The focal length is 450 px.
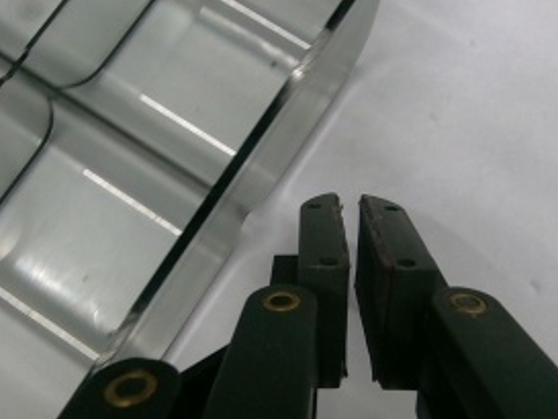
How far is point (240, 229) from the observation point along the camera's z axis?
12.3cm

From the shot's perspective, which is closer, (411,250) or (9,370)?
(411,250)

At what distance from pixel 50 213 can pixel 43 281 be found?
1.8 centimetres

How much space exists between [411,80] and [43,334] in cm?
12.3

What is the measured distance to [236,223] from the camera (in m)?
0.122

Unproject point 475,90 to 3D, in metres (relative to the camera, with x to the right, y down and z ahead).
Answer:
(0.057, -0.034, 0.125)

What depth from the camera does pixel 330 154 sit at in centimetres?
12.4

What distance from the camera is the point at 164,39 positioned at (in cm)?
13.2

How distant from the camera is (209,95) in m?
0.129

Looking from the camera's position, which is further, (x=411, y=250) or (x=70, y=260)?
(x=70, y=260)

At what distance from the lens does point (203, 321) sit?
119 millimetres

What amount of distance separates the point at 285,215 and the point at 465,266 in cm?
5.1

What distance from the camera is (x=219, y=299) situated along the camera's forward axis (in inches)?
4.72

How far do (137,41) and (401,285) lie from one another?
4.15 inches

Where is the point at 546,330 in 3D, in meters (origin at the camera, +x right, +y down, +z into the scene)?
(0.072, 0.032, 0.113)

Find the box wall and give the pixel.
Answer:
(289,115)

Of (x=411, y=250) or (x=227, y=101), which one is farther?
(x=227, y=101)

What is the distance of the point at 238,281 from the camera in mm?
120
